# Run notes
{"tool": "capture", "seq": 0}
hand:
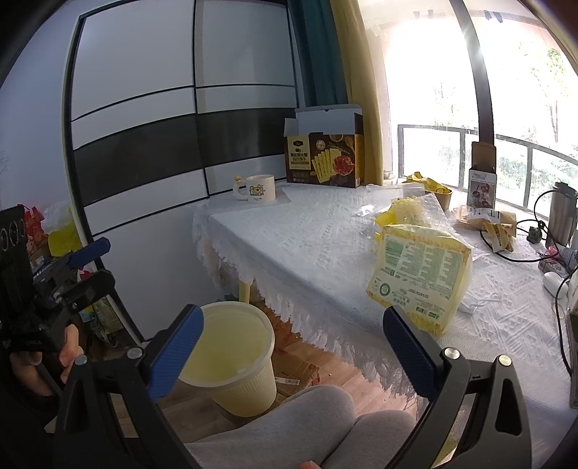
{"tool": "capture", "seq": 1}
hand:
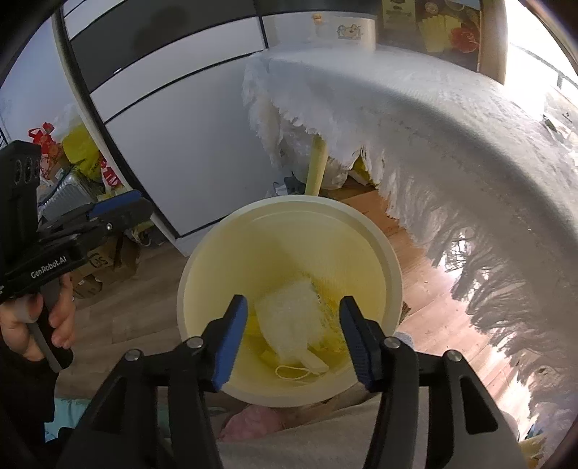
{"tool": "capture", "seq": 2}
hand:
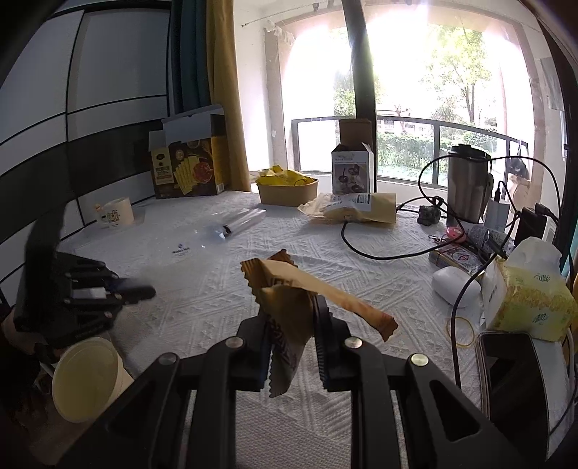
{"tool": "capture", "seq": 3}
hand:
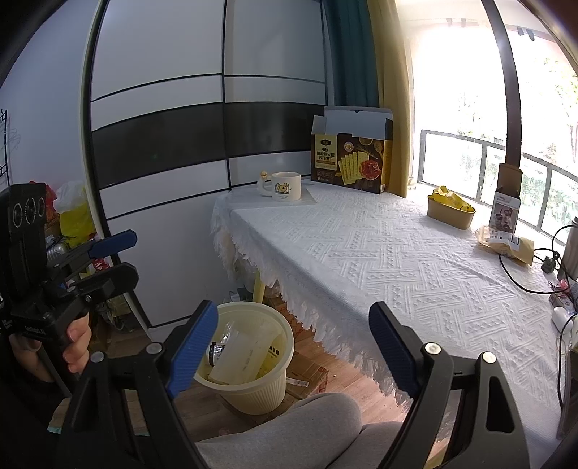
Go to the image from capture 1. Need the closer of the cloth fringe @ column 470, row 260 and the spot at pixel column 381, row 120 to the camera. Of the cloth fringe @ column 470, row 260 and the spot at pixel column 381, row 120, the camera is closer to the cloth fringe @ column 470, row 260.
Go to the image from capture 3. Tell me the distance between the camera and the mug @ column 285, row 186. The scene depth at the mug @ column 285, row 186 is 69.0 cm.
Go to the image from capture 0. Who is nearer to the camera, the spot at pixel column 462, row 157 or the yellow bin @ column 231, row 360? Of the spot at pixel column 462, row 157 and the yellow bin @ column 231, row 360, the shallower in depth is the yellow bin @ column 231, row 360.
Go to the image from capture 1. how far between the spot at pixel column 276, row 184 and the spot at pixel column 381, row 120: From the spot at pixel column 276, row 184 to the spot at pixel column 381, row 120 it is 73.9 cm.
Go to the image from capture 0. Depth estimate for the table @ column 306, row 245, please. The table @ column 306, row 245 appears at a camera distance of 42.5 cm.
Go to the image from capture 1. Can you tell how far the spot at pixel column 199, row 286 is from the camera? The z-distance from the camera to the spot at pixel column 199, row 286 is 24.4 cm.
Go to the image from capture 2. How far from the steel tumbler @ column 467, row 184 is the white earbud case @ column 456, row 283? The real-world distance between the white earbud case @ column 456, row 283 and the steel tumbler @ column 467, row 184 is approximately 23.9 cm.
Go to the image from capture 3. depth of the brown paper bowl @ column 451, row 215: The brown paper bowl @ column 451, row 215 lies at roughly 53.7 cm from the camera.
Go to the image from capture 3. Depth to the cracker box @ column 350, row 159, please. The cracker box @ column 350, row 159 lies at roughly 82.3 cm from the camera.
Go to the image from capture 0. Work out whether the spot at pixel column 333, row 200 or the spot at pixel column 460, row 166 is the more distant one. In terms of distance to the camera, between the spot at pixel column 333, row 200 and the spot at pixel column 460, row 166 the larger belongs to the spot at pixel column 460, row 166.
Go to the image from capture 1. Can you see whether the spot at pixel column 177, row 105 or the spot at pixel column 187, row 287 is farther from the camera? Comparing how far the spot at pixel column 177, row 105 and the spot at pixel column 187, row 287 are from the camera, the farther is the spot at pixel column 177, row 105.
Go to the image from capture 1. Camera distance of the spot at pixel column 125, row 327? Along the camera's viewing axis, the spot at pixel column 125, row 327 is 83.6 cm out.
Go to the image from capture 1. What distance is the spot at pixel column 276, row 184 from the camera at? The camera's distance to the spot at pixel column 276, row 184 comes out to 87.4 cm.
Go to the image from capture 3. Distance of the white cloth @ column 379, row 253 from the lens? Along the camera's viewing axis, the white cloth @ column 379, row 253 is 41.7 cm out.
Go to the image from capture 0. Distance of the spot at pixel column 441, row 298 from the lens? The spot at pixel column 441, row 298 appears at a camera distance of 19.3 cm.
